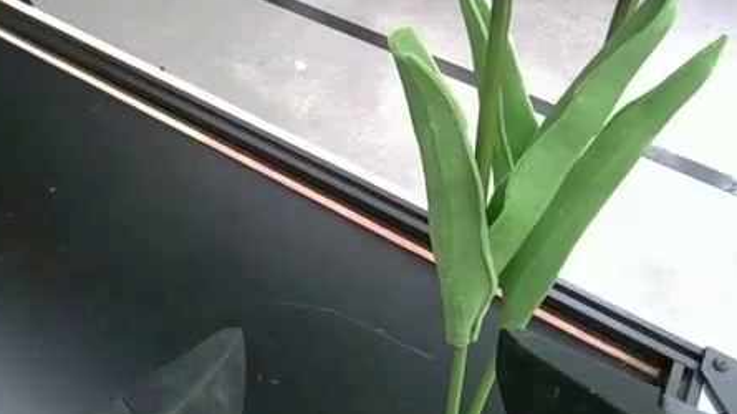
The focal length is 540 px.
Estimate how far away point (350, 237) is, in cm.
41.7
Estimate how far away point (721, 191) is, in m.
1.60
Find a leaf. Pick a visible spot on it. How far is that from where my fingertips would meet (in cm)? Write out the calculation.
Where the fingertips would meet: at (386, 350), depth ≈ 10.9 cm
Leaf: at (616, 148), depth ≈ 13.3 cm
Forward = object depth - fingertip depth = 13.3 - 10.9 = 2.4 cm
Right of the fingertips ≈ 6.0 cm
Down from the fingertips ≈ -4.6 cm
Straight-line distance = √(forward² + right² + down²) = √(2.4² + 6.0² + (-4.6)²) = 7.9 cm
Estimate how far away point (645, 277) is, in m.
1.42
